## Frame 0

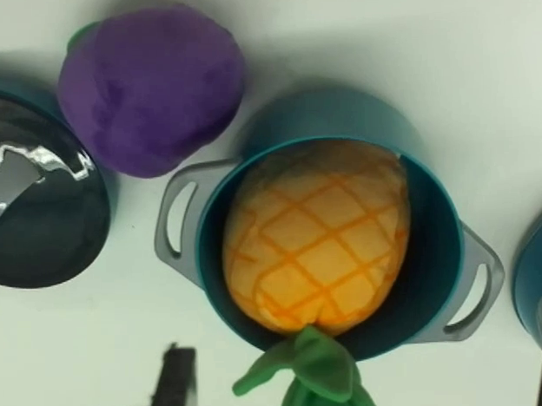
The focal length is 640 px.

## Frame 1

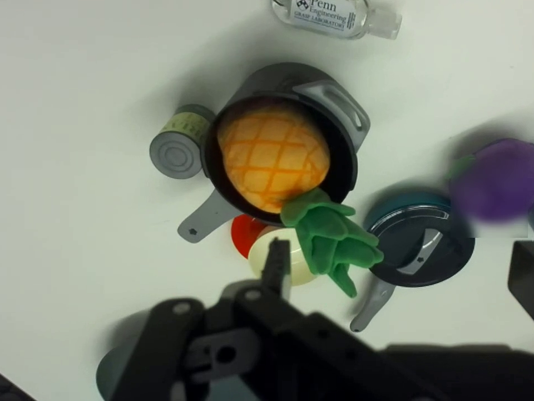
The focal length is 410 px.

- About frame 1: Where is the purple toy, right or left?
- Right.
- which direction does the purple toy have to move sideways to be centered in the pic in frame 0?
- Right.
